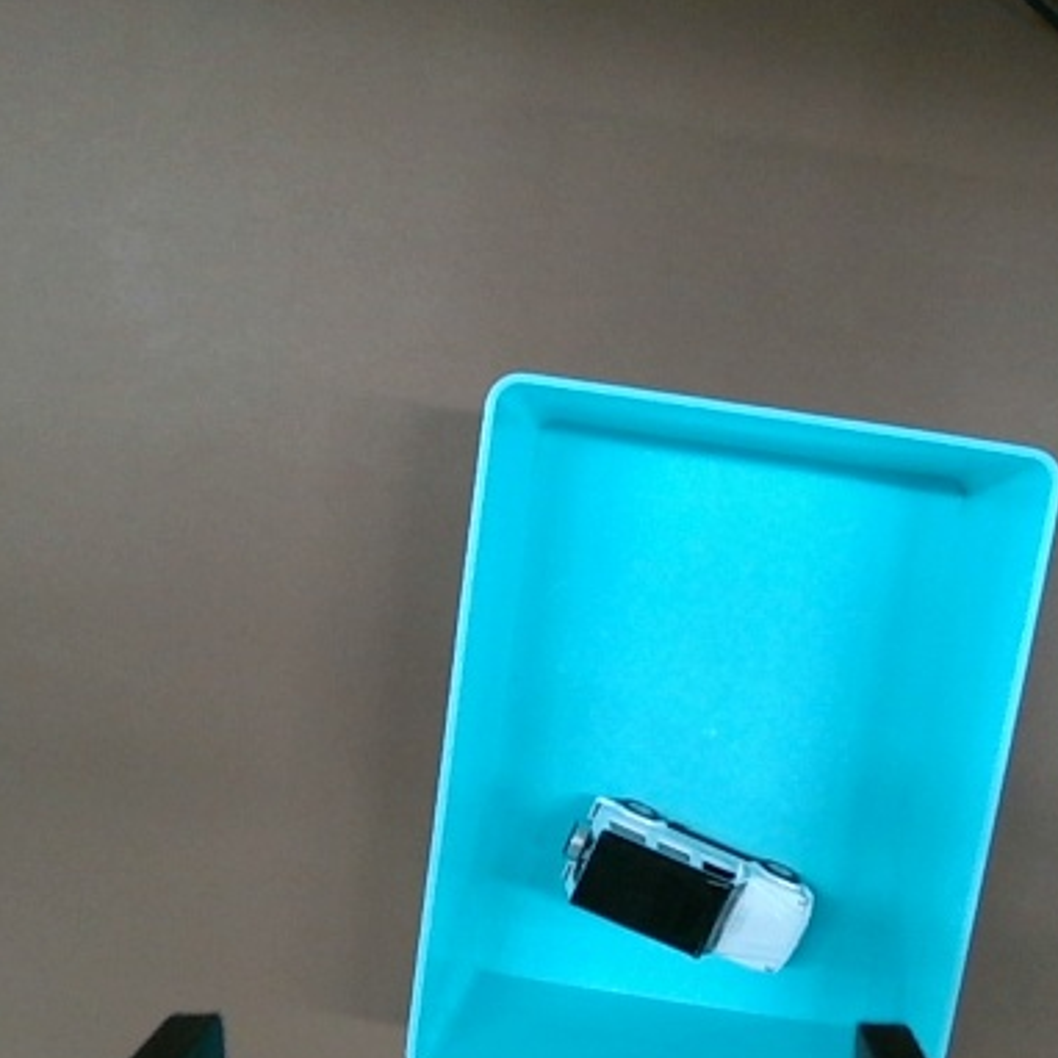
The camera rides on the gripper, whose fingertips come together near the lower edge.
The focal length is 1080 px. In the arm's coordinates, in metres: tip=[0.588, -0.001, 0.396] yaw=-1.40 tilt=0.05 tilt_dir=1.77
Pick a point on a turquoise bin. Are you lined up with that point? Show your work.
Turquoise bin: at (751, 621)
Going straight down, the gripper lands at: (623, 698)
Gap right in the picture ≈ 0.059 m
Gap up in the picture ≈ 0.035 m
Picture right, in the arm's axes = (cos(yaw), sin(yaw)) = (cos(-1.40), sin(-1.40)) = (0.170, -0.985)
Picture up, in the arm's axes = (-sin(yaw), cos(yaw)) = (0.985, 0.170)
Move = gap right × picture right + gap up × picture up = 0.059 × (0.170, -0.985) + 0.035 × (0.985, 0.170) = (0.045, -0.052) m
Target = tip + move = (0.588, -0.001) + (0.045, -0.052) = (0.633, -0.053) m
Length of the move = √(0.045² + (-0.052)²) = 0.069 m
Lined up (within 0.02 m)? 0.069 ≥ 0.02, so no
